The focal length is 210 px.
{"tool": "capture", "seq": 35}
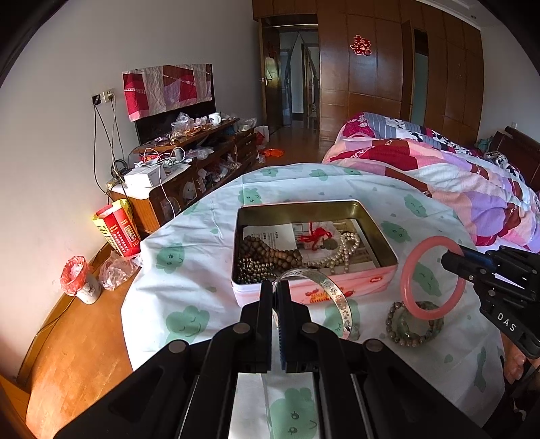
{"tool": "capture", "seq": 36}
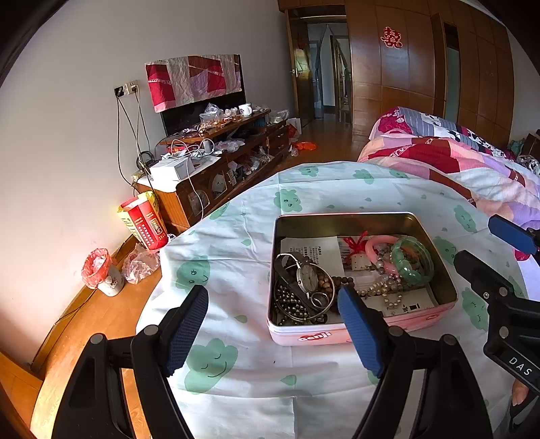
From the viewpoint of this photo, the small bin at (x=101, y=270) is 817 millimeters away.
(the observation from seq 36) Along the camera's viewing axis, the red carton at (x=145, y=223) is 1063 millimeters out.
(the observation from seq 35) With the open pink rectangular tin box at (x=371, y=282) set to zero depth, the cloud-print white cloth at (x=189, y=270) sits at 45 millimeters.
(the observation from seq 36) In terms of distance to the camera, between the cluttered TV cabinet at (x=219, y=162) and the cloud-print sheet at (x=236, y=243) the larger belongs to the cluttered TV cabinet.
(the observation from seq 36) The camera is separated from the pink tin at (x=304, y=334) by 161 millimeters.
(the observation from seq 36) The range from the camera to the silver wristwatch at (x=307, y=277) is 202 millimeters.
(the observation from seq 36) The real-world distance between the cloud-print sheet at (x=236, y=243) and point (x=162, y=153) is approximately 1320 millimeters.
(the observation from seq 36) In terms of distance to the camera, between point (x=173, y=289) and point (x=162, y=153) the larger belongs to point (x=162, y=153).
